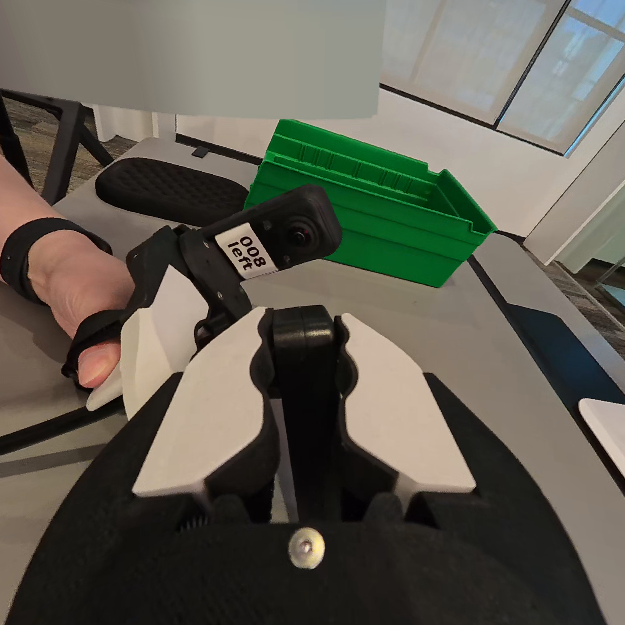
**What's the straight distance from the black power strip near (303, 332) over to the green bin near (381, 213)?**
about 28.5 centimeters

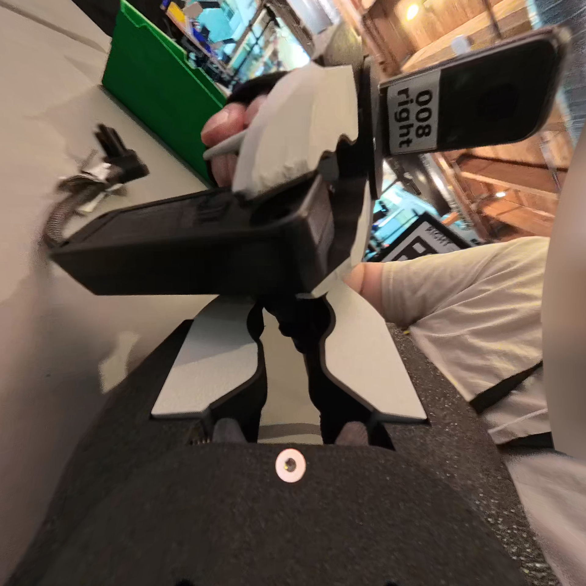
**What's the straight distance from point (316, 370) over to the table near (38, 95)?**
about 36.3 centimeters

